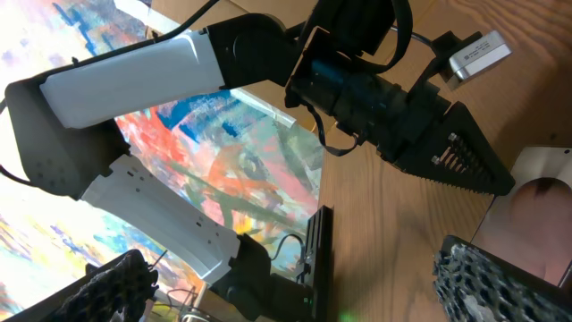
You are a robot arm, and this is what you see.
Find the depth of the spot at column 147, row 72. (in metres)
0.258

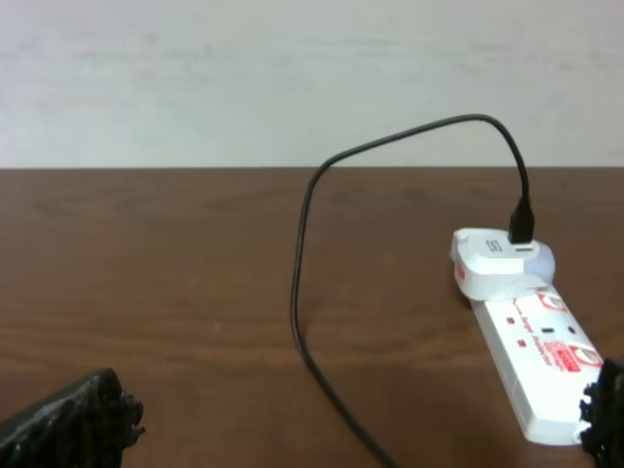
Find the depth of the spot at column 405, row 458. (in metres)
0.254

